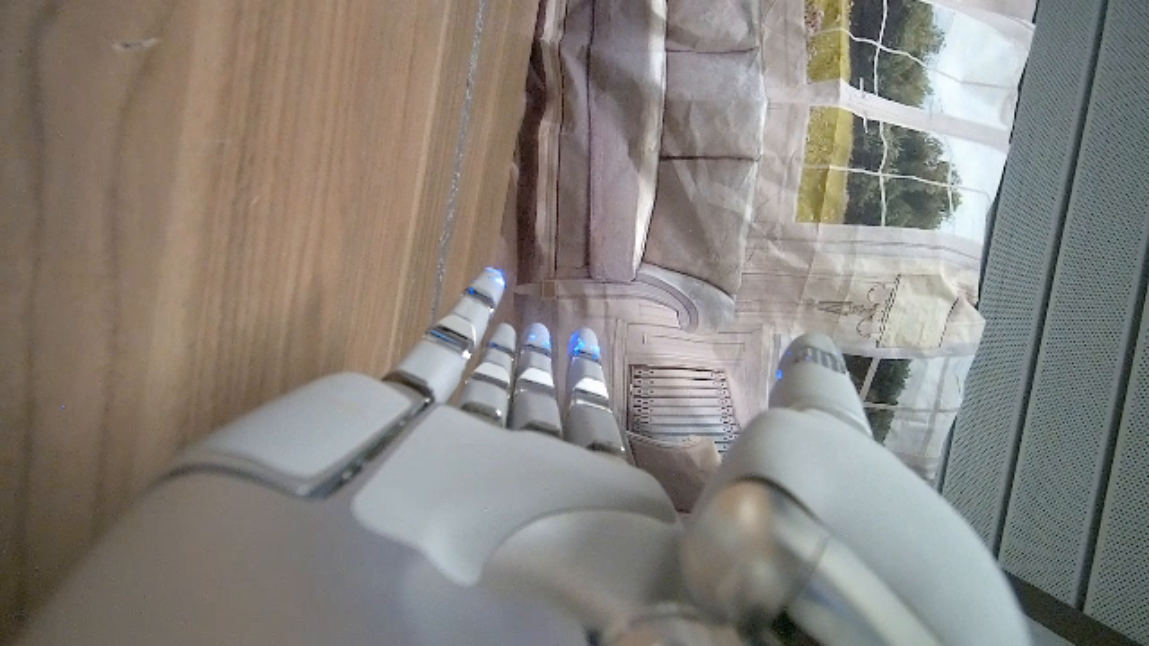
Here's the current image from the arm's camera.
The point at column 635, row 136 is 180mm above the work surface.
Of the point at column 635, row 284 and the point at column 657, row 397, the point at column 635, row 284 is lower.
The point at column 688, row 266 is 304mm above the work surface.
